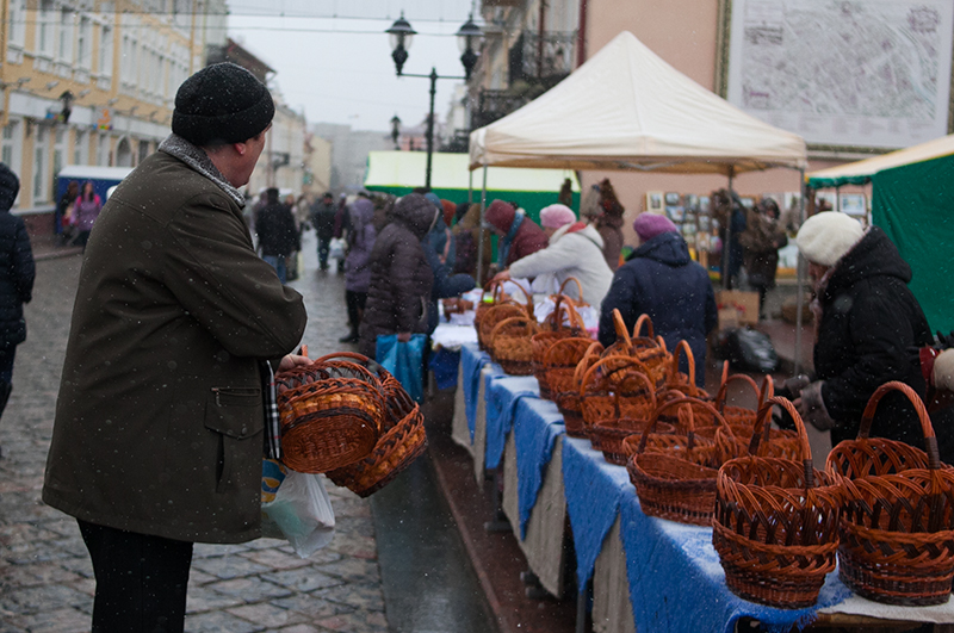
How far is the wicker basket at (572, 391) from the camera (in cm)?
372.7
